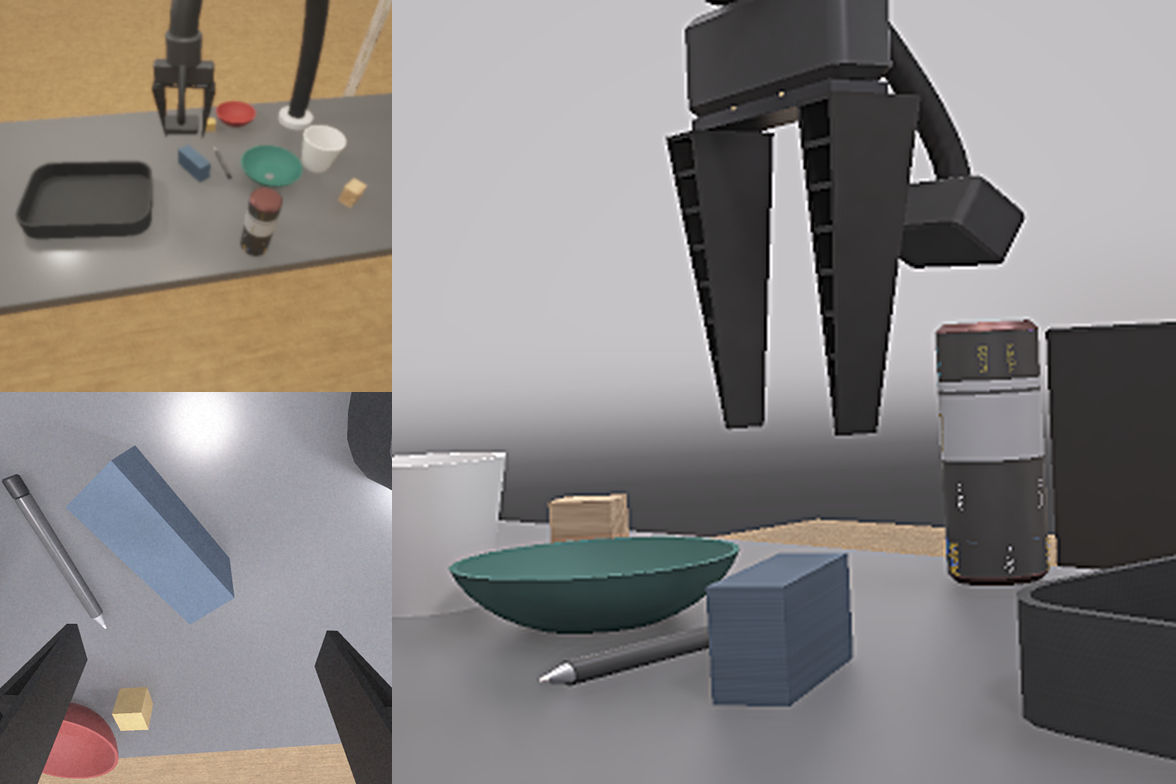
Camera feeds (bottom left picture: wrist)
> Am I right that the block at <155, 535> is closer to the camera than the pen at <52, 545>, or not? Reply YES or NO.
YES.
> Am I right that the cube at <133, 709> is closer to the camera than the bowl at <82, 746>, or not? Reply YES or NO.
YES.
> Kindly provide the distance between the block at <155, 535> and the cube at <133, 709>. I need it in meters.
I get 0.170 m.
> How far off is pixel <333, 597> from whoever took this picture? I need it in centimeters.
Looks like 19.3 cm.
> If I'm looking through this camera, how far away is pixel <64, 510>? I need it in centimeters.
The depth is 16.7 cm.
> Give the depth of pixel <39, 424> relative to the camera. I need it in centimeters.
The camera is 14.2 cm from pixel <39, 424>.
